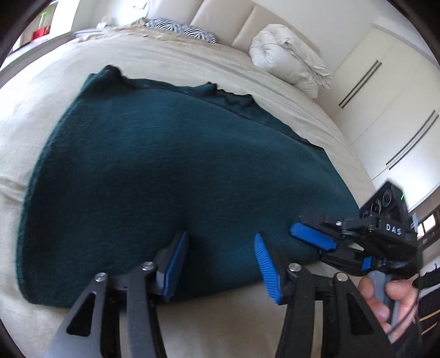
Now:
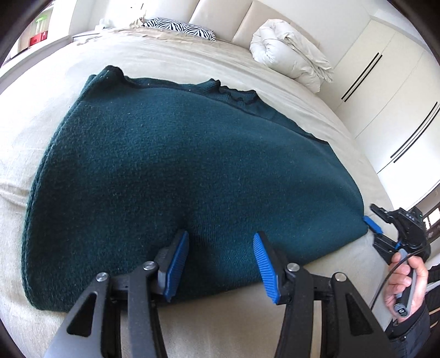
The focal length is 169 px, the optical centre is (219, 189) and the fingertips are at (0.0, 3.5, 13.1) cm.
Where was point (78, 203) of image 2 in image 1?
[73, 201]
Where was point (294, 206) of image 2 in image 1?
[285, 210]
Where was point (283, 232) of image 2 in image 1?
[274, 236]
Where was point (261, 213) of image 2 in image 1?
[252, 216]
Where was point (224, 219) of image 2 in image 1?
[216, 221]
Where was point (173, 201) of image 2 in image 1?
[166, 201]
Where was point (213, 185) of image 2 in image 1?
[205, 187]
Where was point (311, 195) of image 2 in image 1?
[303, 200]
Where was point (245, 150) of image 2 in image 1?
[238, 153]
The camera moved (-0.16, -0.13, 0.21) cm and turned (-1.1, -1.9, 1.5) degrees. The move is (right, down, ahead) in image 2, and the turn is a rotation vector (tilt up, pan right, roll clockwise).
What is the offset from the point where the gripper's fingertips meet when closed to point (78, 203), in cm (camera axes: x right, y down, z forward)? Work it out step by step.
Same point in image 1: (73, 201)
Lens distortion: too large to triangulate
Depth ≈ 8.4 cm
Right of the camera ≈ -9.5 cm
Down from the camera ≈ 1.0 cm
Offset = (right, down, depth) - fingertips = (-9.5, 1.0, 8.4) - (0.0, 3.5, 13.1) = (-9.5, -2.5, -4.7) cm
Would the fingertips close on that exact spot? no
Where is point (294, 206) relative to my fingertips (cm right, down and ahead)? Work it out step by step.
Same point in image 1: (285, 210)
Lens distortion: small
Corrected for the turn = (285, 210) rotated by (1.1, 1.9, -1.5) degrees = (292, 205)
Shift in x = 292 - 294 = -2 px, too small to triangulate
Depth ≈ 16.9 cm
Right of the camera ≈ 8.1 cm
Down from the camera ≈ 1.8 cm
Offset = (right, down, depth) - fingertips = (8.1, 1.8, 16.9) - (0.0, 3.5, 13.1) = (8.1, -1.7, 3.8) cm
Would the fingertips close on that exact spot? no
